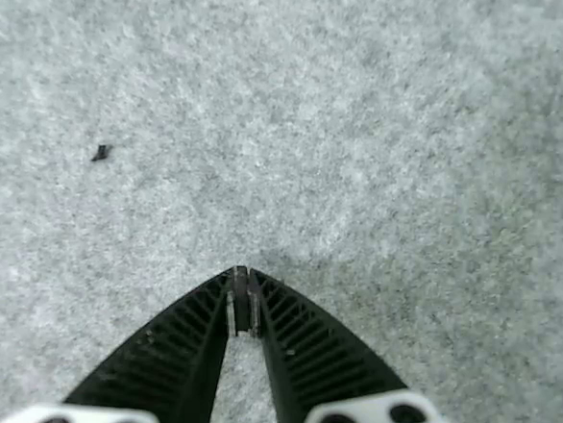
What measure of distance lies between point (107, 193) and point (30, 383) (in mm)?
64

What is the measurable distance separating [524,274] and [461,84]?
58 mm

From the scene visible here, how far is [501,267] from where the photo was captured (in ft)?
0.432

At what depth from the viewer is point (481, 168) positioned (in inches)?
5.08

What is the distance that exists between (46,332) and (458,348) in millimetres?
125

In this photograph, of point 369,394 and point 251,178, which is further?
point 251,178

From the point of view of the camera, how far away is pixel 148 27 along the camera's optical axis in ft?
0.409

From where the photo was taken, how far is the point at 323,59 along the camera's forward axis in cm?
12.6

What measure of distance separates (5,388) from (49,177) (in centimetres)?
6.8

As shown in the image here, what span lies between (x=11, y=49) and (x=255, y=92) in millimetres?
72

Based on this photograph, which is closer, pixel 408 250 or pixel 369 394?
pixel 369 394

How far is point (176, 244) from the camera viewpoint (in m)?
0.130

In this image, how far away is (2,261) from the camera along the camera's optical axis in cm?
13.0

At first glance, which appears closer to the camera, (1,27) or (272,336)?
(272,336)

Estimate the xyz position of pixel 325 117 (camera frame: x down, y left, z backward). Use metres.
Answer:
(-0.027, -0.013, -0.127)

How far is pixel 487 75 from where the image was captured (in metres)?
0.127

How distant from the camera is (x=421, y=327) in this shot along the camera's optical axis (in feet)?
0.436

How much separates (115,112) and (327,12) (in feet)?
0.221

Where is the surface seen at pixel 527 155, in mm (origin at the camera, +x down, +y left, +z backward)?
(-16, -71, -129)

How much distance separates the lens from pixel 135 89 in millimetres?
126

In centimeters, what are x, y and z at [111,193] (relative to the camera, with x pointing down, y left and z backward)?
(-0.5, 5.0, -12.8)
